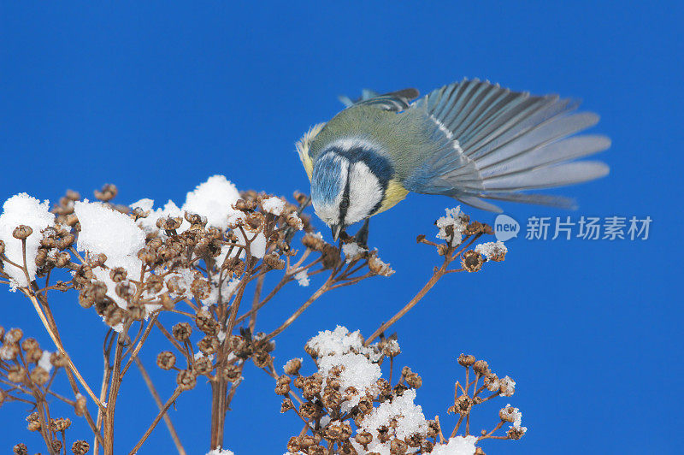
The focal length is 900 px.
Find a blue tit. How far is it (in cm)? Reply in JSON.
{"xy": [448, 149], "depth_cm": 27.1}
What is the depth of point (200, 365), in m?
0.19
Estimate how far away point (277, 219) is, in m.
0.21
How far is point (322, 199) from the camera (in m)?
0.26
